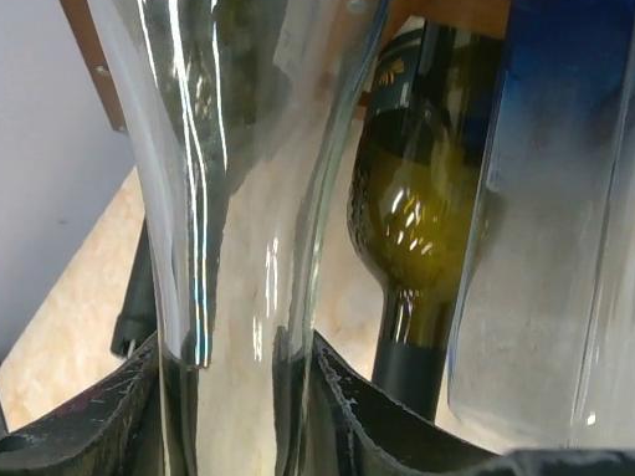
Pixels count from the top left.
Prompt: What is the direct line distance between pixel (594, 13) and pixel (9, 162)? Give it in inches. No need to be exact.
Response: Roughly 19 inches.

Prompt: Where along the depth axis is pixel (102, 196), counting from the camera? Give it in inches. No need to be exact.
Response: Roughly 22 inches.

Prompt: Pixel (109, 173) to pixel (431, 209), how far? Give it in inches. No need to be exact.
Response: Roughly 16 inches.

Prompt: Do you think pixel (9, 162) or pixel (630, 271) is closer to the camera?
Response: Pixel (630, 271).

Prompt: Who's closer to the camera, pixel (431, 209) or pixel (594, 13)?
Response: Pixel (594, 13).

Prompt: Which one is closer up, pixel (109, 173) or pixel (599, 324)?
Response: Pixel (599, 324).

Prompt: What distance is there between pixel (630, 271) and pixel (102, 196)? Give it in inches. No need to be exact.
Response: Roughly 21 inches.

